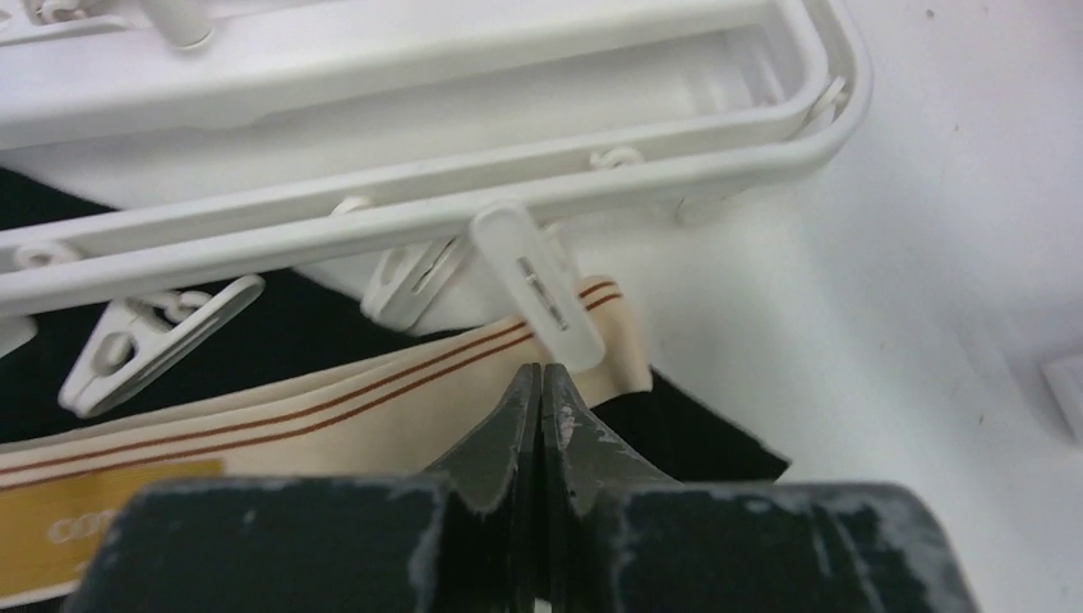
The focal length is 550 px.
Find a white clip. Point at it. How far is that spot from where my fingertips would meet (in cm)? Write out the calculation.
Where the fingertips would meet: at (543, 377), depth ≈ 14.9 cm
White clip: at (508, 242), depth ≈ 13.5 cm
Ahead = object depth - fingertip depth = 13.5 - 14.9 = -1.4 cm
Right of the fingertips ≈ -0.8 cm
Down from the fingertips ≈ -3.5 cm
Total distance = sqrt(ahead^2 + right^2 + down^2) = sqrt((-1.4)^2 + (-0.8)^2 + (-3.5)^2) = 3.9 cm
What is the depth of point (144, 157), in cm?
17.7
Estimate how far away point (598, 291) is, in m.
0.154
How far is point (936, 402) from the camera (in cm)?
17.8
